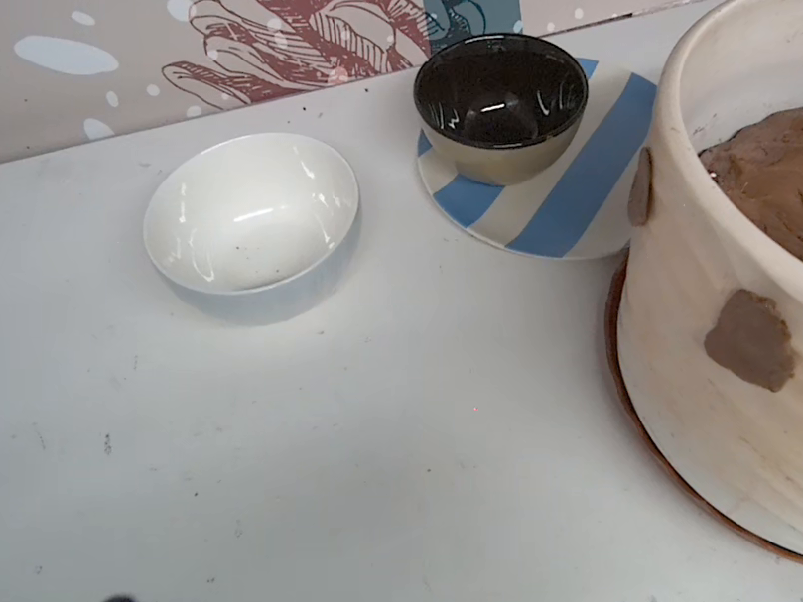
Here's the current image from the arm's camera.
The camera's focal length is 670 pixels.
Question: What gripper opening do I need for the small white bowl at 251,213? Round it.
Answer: 12 cm

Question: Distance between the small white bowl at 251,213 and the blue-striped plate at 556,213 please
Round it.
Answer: 19 cm

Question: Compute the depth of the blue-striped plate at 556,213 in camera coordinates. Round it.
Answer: 44 cm

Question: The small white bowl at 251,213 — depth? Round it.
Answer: 42 cm

